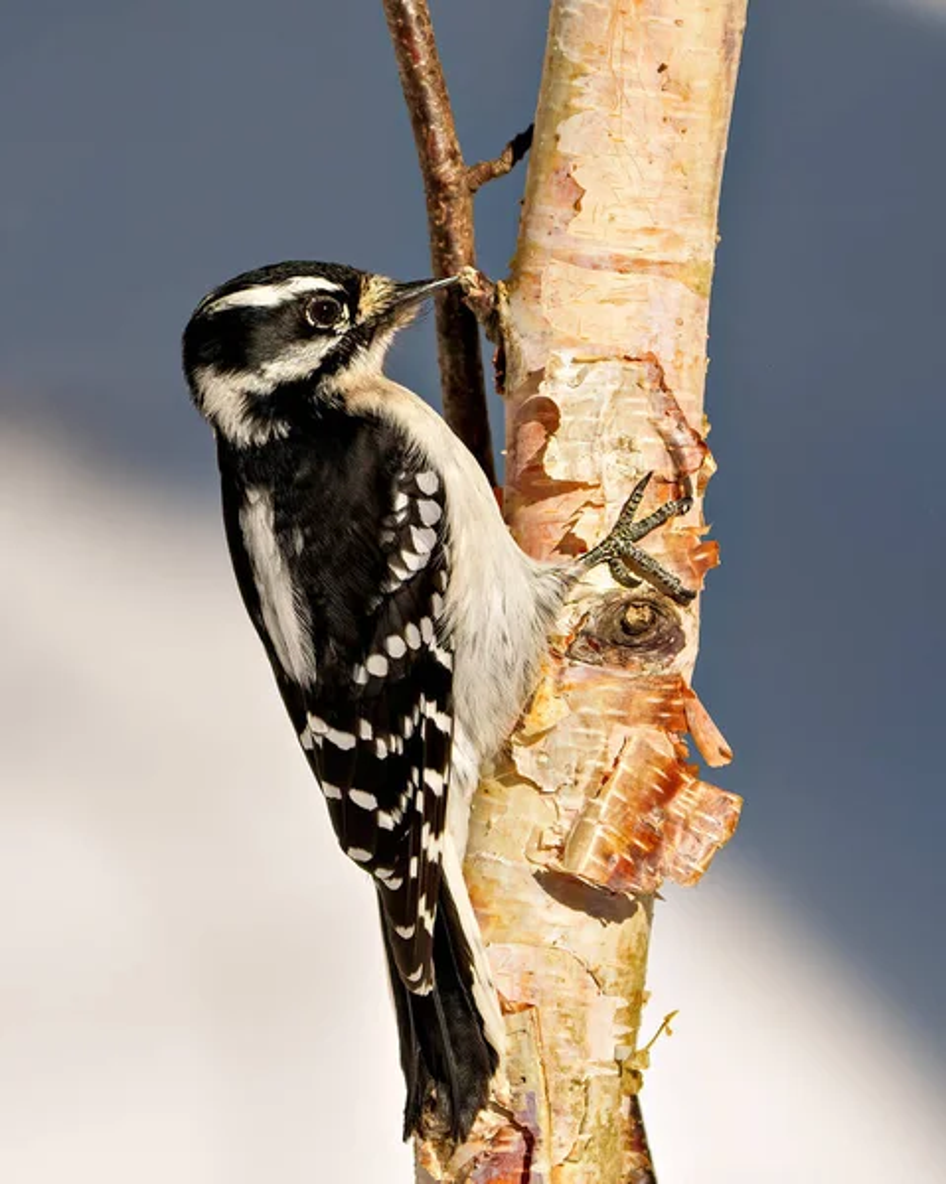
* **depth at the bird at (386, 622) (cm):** 35.8
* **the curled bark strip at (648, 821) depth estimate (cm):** 33.7
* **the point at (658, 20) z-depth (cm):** 34.0
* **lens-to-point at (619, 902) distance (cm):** 33.8
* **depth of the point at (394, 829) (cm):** 34.5
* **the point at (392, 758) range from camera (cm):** 35.1
